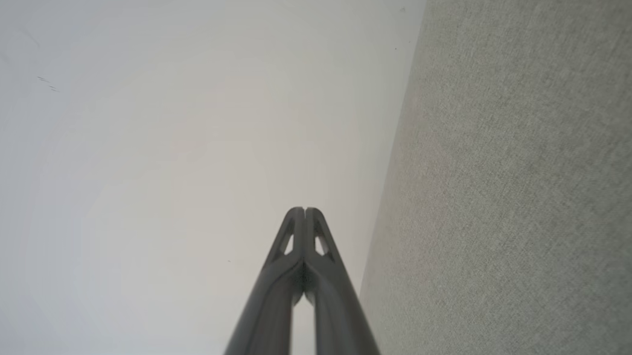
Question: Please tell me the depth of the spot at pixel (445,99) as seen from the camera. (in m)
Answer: Roughly 0.250 m.

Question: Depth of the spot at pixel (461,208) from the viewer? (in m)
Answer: Roughly 0.227 m.

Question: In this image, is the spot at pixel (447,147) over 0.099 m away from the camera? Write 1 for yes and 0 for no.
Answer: 1

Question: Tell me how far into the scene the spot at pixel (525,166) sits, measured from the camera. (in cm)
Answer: Roughly 16.7 cm.

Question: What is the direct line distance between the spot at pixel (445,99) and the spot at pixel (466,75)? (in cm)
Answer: Roughly 3.2 cm.

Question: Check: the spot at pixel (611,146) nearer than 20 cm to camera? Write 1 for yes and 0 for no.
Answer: 1

